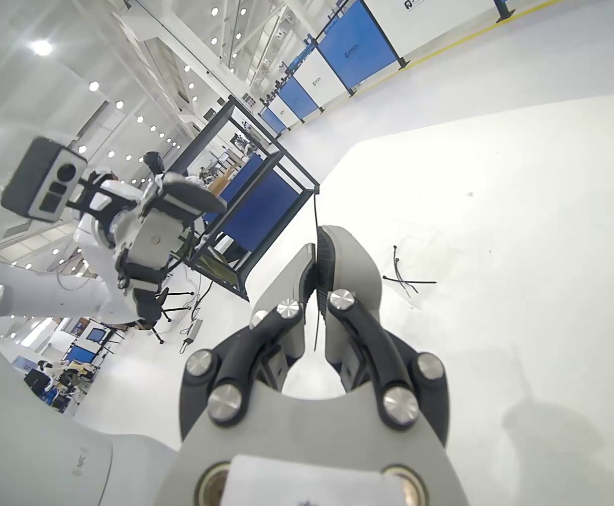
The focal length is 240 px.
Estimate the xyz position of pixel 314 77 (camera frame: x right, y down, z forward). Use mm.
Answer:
(178, -3384, 4355)

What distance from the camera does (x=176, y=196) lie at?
224 mm

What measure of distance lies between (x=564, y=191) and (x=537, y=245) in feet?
0.24

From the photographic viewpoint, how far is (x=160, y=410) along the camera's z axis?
2.32 m

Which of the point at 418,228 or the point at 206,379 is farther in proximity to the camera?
the point at 418,228

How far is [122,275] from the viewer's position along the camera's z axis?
22.9cm

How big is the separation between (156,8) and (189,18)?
0.91 m

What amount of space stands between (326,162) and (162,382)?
11.000 feet

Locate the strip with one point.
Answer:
(316, 216)

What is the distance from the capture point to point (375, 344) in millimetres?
72

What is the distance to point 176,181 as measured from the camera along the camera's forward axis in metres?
0.21

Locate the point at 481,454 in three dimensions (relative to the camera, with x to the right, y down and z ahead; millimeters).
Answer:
(137, 159, 177)

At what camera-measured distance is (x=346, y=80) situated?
4.03 m

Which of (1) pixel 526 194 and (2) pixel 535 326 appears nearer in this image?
(2) pixel 535 326

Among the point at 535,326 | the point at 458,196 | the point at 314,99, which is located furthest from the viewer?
the point at 314,99

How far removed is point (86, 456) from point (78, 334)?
549.2cm

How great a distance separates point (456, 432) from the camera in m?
0.20

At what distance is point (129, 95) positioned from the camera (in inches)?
187.25
